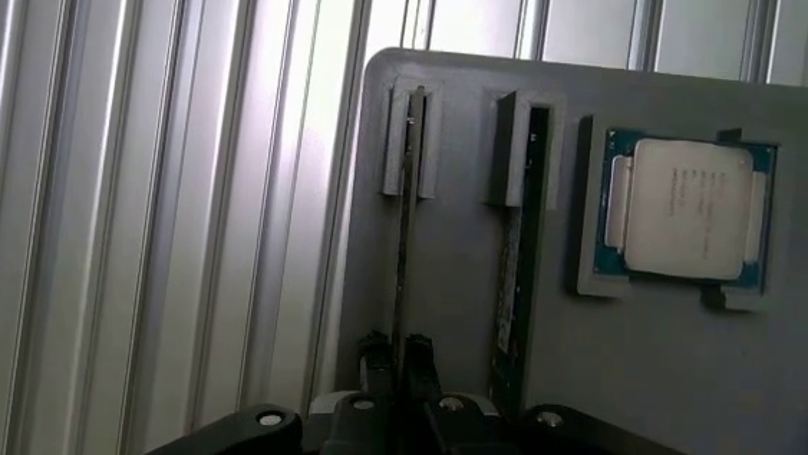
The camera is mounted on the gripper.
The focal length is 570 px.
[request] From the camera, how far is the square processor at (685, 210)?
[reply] approx. 17.3 cm
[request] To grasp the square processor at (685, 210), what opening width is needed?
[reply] approx. 5.1 cm
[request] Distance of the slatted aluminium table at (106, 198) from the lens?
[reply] approx. 19.8 cm
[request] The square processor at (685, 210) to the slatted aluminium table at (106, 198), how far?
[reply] approx. 19.1 cm
